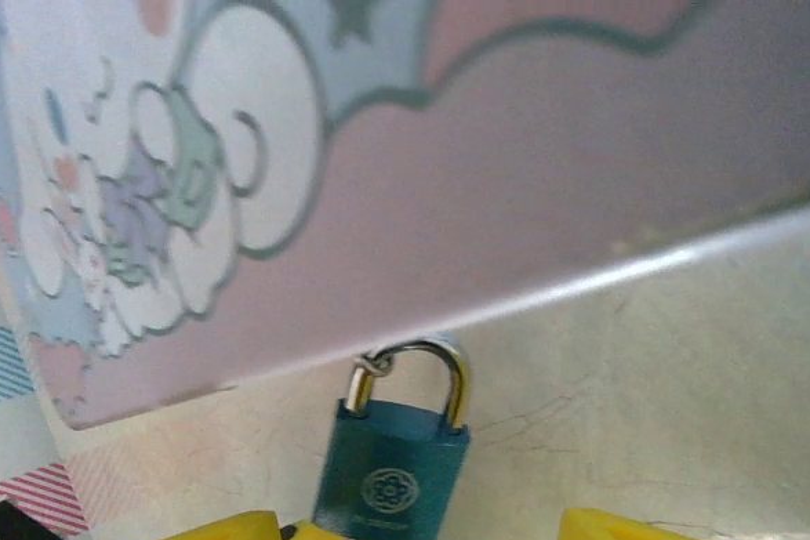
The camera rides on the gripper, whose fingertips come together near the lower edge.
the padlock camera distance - 10.2 centimeters.
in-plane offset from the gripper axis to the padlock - 0.4 centimeters to the left, then 0.6 centimeters up.
